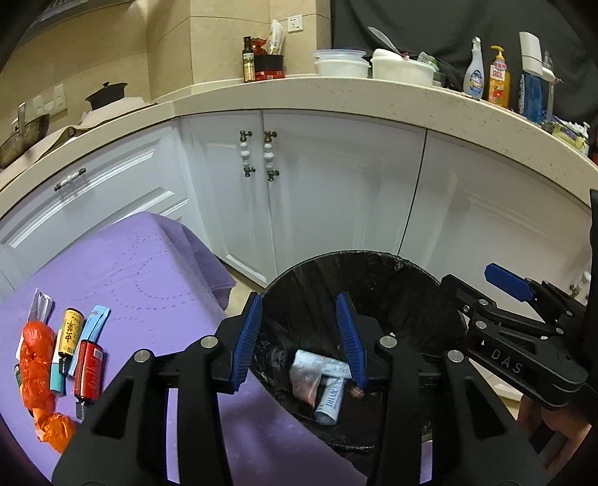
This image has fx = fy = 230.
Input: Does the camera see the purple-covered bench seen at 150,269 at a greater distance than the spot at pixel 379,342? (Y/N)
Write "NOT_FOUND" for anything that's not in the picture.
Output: Y.
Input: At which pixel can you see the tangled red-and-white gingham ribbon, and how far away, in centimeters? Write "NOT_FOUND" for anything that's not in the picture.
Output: NOT_FOUND
